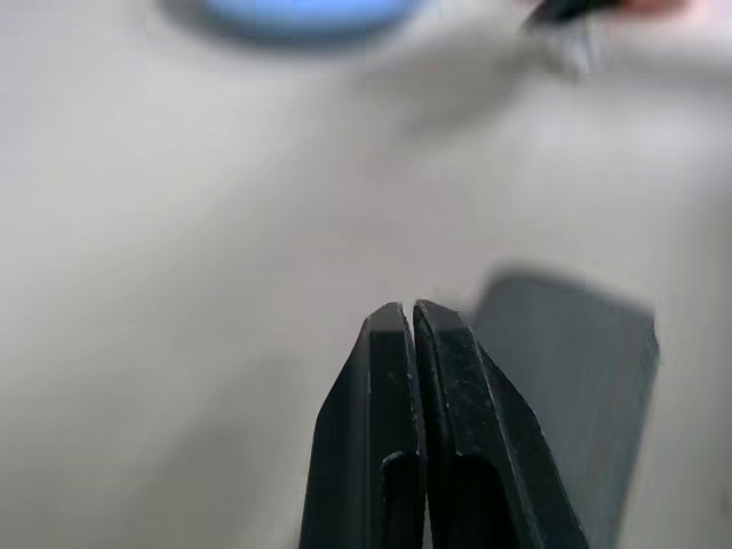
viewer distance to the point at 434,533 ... 64mm
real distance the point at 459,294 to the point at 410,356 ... 111mm
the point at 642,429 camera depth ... 150mm
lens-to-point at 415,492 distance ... 59mm
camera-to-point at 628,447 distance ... 146mm
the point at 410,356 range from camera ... 73mm
